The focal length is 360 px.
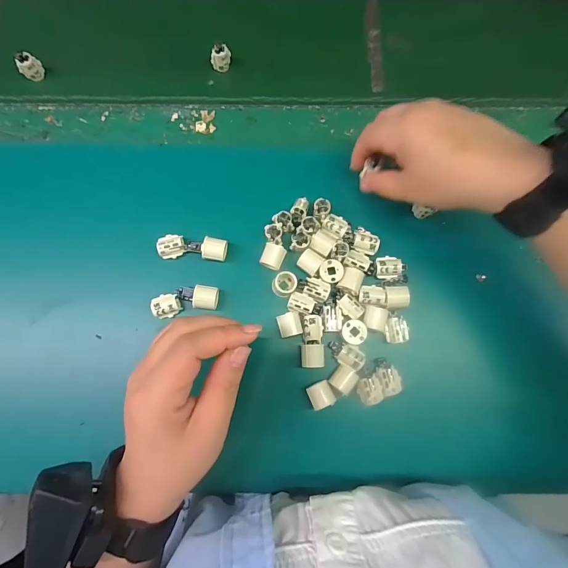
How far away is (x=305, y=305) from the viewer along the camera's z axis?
12.03 inches

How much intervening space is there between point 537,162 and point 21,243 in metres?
0.449

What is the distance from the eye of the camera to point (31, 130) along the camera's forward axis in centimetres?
35.2

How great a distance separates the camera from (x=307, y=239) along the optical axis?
30.8 centimetres

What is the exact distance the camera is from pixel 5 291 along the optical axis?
0.369 m

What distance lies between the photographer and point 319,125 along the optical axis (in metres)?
0.358

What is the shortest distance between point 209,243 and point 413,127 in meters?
0.180

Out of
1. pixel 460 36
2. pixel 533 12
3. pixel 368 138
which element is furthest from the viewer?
pixel 460 36

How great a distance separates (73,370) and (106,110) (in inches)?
11.14

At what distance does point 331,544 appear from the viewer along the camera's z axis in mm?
191

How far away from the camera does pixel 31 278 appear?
0.385 meters

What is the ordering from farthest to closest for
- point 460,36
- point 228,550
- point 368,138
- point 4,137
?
point 460,36, point 4,137, point 368,138, point 228,550

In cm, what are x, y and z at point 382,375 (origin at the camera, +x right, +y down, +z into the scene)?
(8.0, 7.5, 29.7)

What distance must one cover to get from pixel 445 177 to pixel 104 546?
0.311 m

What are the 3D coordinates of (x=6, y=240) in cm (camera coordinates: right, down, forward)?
(-27.6, -4.3, 36.2)

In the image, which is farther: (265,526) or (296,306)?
(296,306)

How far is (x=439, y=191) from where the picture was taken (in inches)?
10.03

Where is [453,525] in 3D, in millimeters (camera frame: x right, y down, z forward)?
(90, 128, 193)

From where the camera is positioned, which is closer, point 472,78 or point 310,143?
point 310,143

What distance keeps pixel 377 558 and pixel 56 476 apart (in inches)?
7.03

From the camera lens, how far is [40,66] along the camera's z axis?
36.3cm

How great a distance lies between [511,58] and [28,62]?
60.1 centimetres

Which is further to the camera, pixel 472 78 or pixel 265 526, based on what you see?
pixel 472 78
